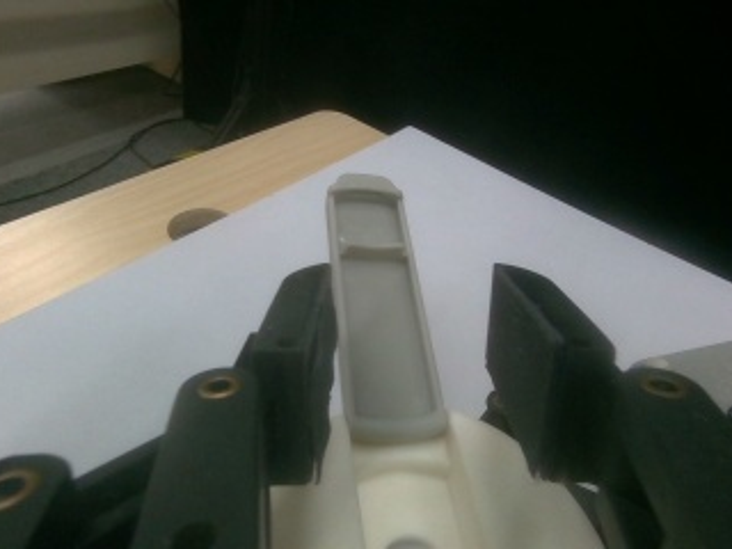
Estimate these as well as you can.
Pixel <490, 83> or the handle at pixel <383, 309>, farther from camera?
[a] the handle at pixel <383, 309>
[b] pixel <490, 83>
[b]
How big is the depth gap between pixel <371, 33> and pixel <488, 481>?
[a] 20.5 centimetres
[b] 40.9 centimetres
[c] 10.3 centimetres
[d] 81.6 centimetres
[d]
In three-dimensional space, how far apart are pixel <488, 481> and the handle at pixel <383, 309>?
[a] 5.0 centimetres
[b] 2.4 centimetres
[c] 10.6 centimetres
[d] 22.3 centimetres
[a]
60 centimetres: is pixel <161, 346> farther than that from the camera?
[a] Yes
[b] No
[b]
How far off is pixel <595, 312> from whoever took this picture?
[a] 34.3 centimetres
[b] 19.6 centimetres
[a]
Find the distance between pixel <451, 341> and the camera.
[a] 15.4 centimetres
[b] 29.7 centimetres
[b]
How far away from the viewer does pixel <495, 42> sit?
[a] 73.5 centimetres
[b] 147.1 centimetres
[a]
